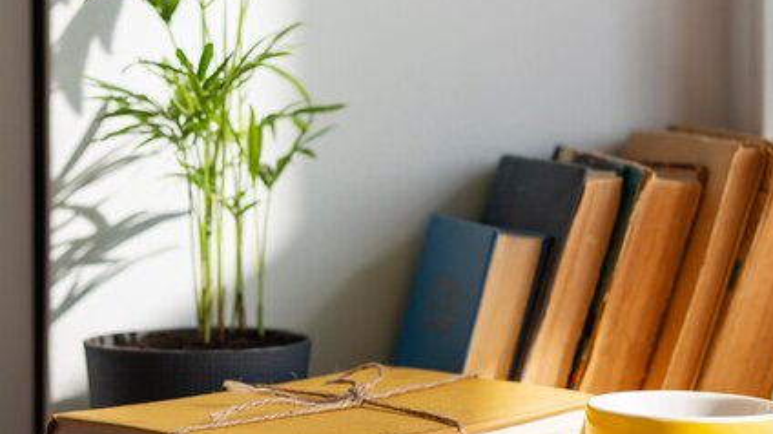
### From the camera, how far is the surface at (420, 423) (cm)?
99.3cm

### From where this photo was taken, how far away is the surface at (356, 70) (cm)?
126.5cm

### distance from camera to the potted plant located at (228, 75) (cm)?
115.5cm

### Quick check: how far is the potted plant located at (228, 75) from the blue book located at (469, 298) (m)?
0.172m

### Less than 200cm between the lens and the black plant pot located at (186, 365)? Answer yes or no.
yes

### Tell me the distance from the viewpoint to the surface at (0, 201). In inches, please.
49.9in

